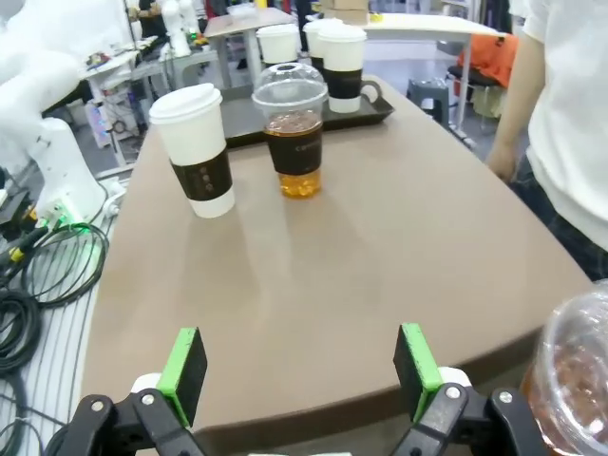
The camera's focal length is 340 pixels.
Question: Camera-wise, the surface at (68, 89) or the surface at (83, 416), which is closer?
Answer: The surface at (83, 416)

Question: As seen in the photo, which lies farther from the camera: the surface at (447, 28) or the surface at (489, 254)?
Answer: The surface at (447, 28)

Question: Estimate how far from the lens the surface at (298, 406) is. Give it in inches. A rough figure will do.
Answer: Approx. 11 in

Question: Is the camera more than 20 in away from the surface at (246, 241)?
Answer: No

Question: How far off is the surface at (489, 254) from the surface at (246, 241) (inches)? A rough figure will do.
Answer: Approx. 12 in

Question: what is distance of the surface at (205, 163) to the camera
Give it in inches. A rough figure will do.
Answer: Approx. 16 in

